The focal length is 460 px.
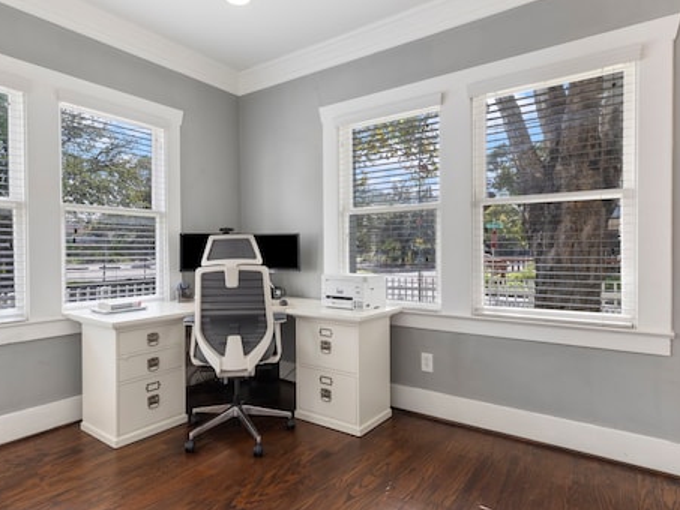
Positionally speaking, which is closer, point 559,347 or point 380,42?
point 559,347

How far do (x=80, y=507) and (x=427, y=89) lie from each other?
10.1 feet

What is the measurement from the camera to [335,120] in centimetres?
351

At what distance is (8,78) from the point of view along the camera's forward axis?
2.47 meters

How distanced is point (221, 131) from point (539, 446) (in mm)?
3282

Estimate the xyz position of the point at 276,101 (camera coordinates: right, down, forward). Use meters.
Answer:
(-0.54, -1.30, 3.82)

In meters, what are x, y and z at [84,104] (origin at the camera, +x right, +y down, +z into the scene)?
(-1.69, -1.00, 2.86)

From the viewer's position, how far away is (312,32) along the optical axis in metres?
3.31

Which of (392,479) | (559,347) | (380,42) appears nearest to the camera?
(392,479)

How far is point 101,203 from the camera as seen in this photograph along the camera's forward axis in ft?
9.92

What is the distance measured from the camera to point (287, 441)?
2681 mm

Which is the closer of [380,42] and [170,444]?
[170,444]

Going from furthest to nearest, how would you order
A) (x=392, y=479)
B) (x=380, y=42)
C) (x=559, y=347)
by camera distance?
(x=380, y=42), (x=559, y=347), (x=392, y=479)

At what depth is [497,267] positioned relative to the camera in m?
2.98

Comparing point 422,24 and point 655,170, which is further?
point 422,24

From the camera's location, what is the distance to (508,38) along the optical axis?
2879 millimetres

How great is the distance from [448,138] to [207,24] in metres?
1.83

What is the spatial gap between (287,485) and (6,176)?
2.37 m

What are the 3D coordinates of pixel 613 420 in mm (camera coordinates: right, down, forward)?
(1447, 890, 2628)

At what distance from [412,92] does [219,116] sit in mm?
1677

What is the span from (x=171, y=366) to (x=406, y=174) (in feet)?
6.76

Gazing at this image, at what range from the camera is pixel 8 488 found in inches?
80.2

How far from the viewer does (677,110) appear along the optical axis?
2.48m
